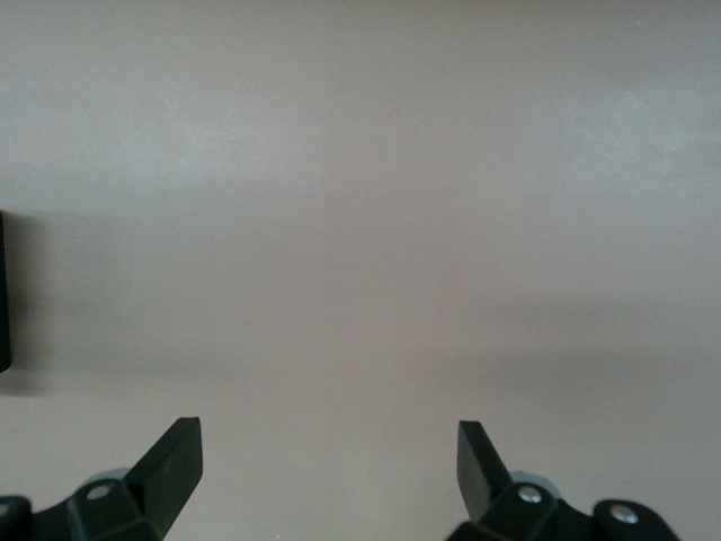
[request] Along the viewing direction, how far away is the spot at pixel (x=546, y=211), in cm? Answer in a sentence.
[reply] Seen from the camera, the spot at pixel (x=546, y=211) lies at a depth of 54.4 centimeters.
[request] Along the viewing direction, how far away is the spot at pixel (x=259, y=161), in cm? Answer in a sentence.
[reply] Seen from the camera, the spot at pixel (x=259, y=161) lies at a depth of 54.9 centimeters.
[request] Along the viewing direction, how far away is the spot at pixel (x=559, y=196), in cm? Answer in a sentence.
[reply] Seen from the camera, the spot at pixel (x=559, y=196) lies at a depth of 54.1 centimeters.
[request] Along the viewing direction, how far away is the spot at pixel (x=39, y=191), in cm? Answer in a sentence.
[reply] Seen from the camera, the spot at pixel (x=39, y=191) lies at a depth of 56.5 centimeters.
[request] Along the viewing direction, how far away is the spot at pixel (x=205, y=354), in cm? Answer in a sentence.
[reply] Seen from the camera, the spot at pixel (x=205, y=354) lies at a depth of 58.9 centimeters.
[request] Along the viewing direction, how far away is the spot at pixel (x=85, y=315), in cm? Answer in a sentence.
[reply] Seen from the camera, the spot at pixel (x=85, y=315) lies at a depth of 58.7 centimeters.
